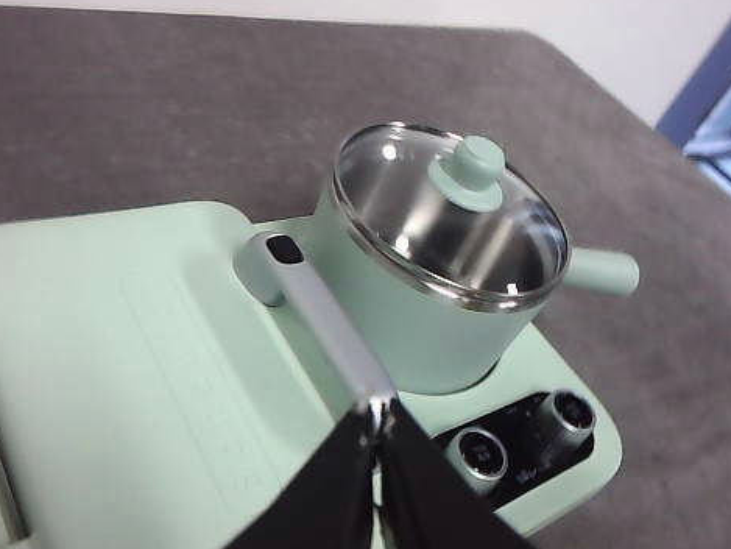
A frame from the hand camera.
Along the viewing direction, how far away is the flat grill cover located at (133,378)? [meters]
Approx. 0.335 m.
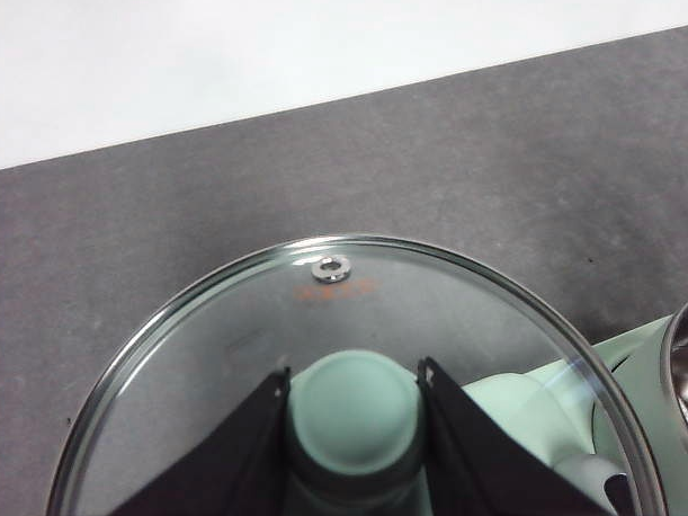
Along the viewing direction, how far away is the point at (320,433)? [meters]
Approx. 0.099 m.
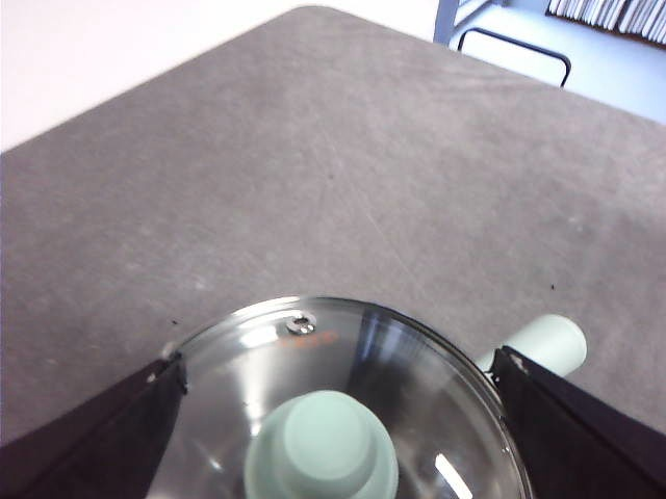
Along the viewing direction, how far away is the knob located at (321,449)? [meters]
Approx. 0.134 m.
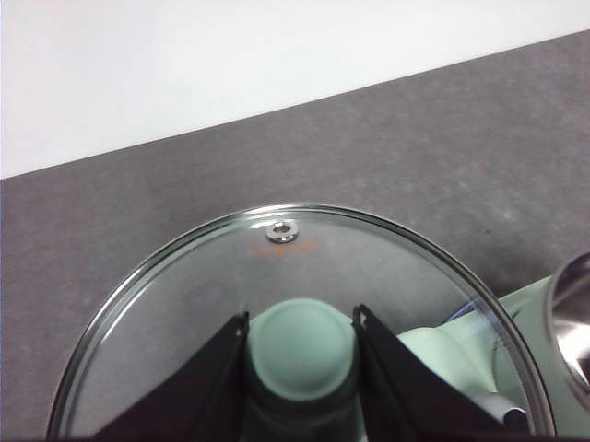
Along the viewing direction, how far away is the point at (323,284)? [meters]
Approx. 0.163 m.
